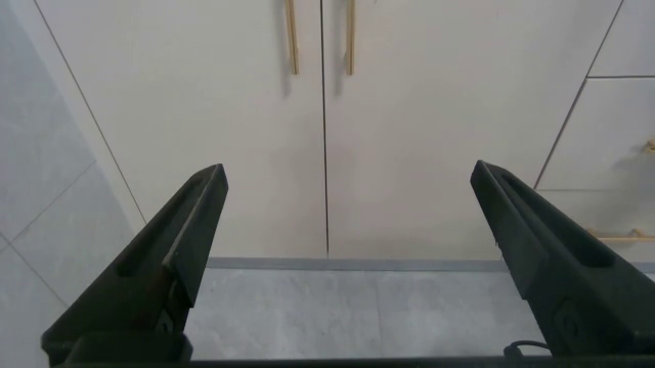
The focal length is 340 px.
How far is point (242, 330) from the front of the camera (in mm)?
803

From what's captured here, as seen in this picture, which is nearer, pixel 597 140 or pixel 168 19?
pixel 168 19

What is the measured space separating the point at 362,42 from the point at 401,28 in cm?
5.7

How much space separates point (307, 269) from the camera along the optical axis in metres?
0.904

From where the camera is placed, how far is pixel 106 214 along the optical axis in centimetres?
67.3

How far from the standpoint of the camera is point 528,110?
544 mm

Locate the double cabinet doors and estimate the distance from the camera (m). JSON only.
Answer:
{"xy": [430, 123], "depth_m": 0.563}

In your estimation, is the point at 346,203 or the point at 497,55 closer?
the point at 497,55

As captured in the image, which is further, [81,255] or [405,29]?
[81,255]

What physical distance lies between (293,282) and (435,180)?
1.567ft

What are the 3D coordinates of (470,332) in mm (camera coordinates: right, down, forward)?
(345, 344, 794)

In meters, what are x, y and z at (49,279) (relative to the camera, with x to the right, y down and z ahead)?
(-0.469, 0.153, 0.559)

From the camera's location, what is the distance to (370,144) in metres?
0.592

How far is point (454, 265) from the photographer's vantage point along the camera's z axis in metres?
0.836

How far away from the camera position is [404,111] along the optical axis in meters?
0.552

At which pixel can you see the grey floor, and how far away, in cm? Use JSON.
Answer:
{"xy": [338, 307], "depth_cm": 84.5}

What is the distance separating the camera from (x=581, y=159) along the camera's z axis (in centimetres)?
59.7

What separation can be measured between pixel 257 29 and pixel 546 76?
1.448ft

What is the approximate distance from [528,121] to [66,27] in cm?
73.4
